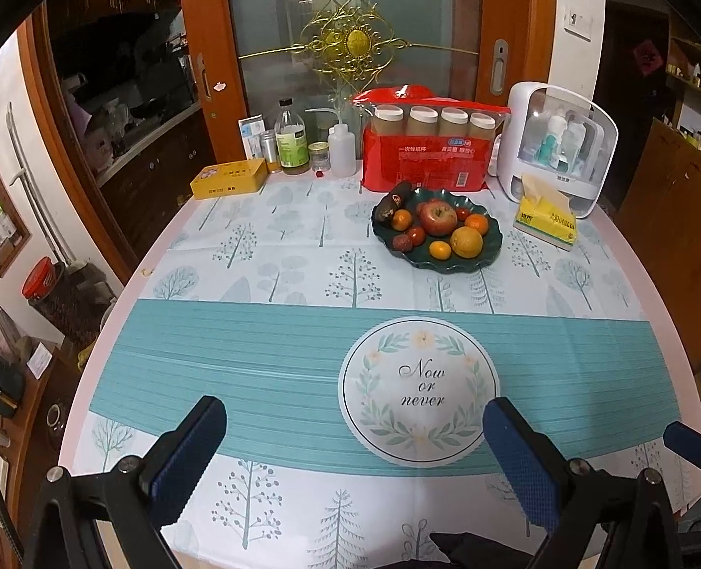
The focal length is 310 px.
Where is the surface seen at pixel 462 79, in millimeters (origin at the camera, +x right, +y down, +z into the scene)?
(283, -535, 623)

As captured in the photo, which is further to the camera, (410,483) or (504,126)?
(504,126)

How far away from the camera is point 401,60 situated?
60.5cm

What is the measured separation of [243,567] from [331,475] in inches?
5.99

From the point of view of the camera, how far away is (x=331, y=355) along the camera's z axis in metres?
0.387

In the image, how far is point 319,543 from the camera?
0.228m

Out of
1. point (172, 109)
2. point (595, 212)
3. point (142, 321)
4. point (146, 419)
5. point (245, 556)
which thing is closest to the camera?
point (245, 556)

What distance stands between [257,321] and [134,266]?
1.191 metres

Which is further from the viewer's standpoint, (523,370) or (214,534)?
(523,370)

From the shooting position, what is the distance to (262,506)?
256 mm

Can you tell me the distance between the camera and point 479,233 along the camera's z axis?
0.476 meters

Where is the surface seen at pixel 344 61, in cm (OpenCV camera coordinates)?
(-1.5, -55.1, 61.0)

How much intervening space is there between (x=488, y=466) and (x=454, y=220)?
0.381m

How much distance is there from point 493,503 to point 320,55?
91.2cm

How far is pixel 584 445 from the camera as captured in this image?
0.881 ft

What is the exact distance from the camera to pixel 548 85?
0.451 meters

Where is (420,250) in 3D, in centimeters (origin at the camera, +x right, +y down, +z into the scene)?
(11.8, -5.8, 51.1)

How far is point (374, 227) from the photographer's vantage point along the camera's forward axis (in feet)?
1.720

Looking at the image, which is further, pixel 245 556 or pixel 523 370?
pixel 523 370

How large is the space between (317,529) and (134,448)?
0.865 ft

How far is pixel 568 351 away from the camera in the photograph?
0.367 metres

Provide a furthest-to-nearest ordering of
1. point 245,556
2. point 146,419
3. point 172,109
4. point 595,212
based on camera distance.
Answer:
point 172,109 > point 595,212 > point 146,419 > point 245,556

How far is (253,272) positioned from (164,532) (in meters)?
0.419
